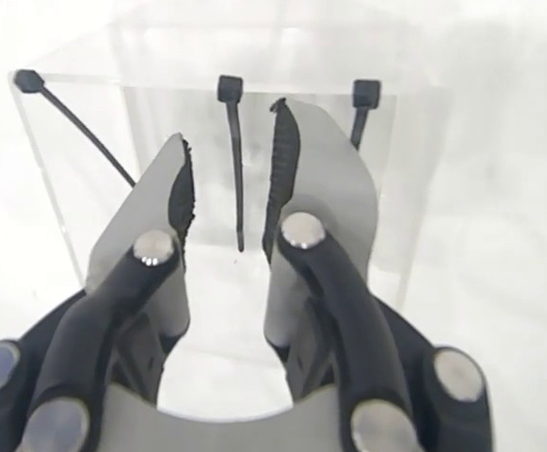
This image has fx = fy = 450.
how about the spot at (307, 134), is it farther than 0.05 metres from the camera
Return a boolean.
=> True
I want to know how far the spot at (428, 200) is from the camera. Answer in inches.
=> It's roughly 5.5 inches from the lens.
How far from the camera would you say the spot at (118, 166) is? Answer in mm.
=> The spot at (118, 166) sits about 143 millimetres away.
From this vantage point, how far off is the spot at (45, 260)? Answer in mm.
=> Looks like 200 millimetres.
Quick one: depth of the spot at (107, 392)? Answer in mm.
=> The camera is 69 millimetres from the spot at (107, 392).
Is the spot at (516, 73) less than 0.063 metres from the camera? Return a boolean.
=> False
